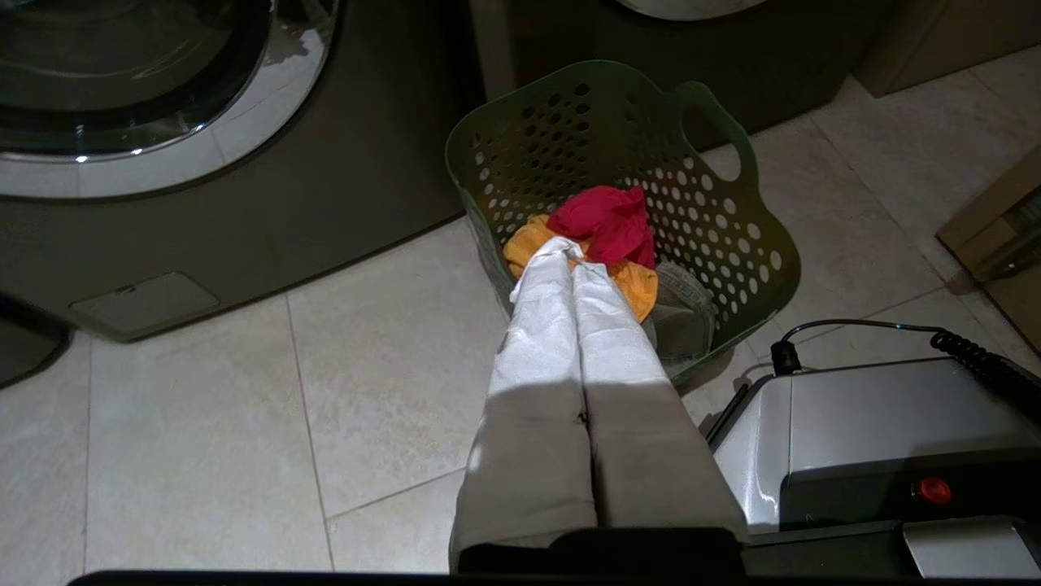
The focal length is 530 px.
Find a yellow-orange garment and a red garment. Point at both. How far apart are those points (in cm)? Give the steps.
Yellow-orange garment: at (634, 277), depth: about 71.3 cm
Red garment: at (602, 216), depth: about 69.4 cm
Offset across the image: about 9.2 cm
Depth offset = 71.3 - 69.4 = 1.9 cm
Straight-line distance = sqrt(offset across the image^2 + depth offset^2) = sqrt(9.2^2 + 1.9^2) = 9.4 cm
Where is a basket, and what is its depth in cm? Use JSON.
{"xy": [583, 131], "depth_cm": 73.0}
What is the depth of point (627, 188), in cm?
77.8
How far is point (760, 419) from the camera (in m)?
0.510
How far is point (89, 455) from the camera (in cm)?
77.8
